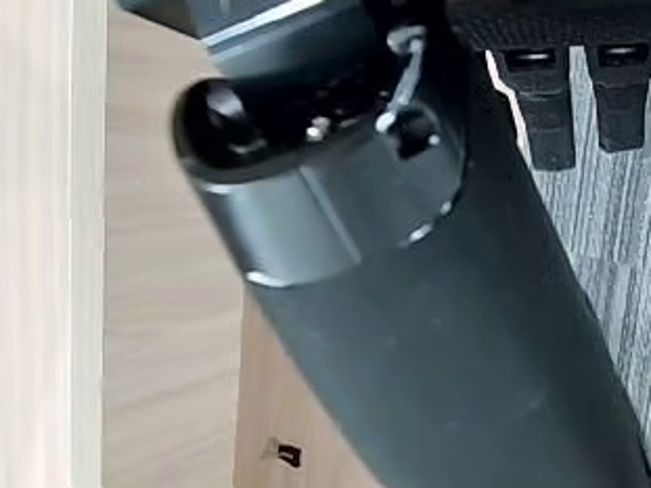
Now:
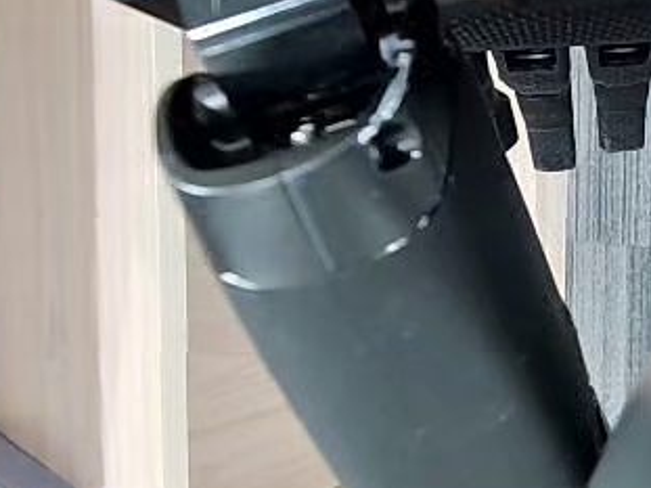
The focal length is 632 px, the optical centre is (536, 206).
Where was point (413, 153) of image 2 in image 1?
moved
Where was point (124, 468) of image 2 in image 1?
out of view
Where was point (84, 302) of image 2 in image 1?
out of view
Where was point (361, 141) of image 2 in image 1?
moved
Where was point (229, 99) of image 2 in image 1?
on the gripper
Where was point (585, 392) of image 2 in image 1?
on the gripper
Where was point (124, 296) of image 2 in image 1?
[19, 335]
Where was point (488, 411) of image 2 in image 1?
moved
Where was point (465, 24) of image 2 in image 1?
on the gripper
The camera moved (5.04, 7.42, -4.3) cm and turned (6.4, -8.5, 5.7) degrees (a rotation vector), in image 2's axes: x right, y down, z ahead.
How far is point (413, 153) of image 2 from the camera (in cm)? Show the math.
In image 1: it moved, so can't triangulate
Depth: about 5.6 cm
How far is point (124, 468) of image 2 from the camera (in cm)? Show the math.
In image 1: out of view, so can't triangulate
Depth: about 41.4 cm
